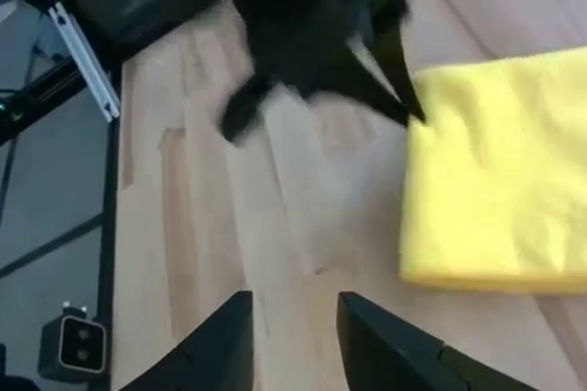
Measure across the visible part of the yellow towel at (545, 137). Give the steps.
Real span ≈ 14.5 cm
Edges: (545, 54), (545, 291)
Span in the image = 291 − 54 = 237 px
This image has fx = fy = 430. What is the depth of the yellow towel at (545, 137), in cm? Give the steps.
Depth = focal length × real span / span in the image = 430 × 14.5 / 237 = 26.3 cm
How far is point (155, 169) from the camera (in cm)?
46.1
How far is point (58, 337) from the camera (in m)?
0.338
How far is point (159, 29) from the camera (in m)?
0.578
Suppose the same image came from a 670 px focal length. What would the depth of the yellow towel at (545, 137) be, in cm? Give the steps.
Depth = focal length × real span / span in the image = 670 × 14.5 / 237 = 41.0 cm
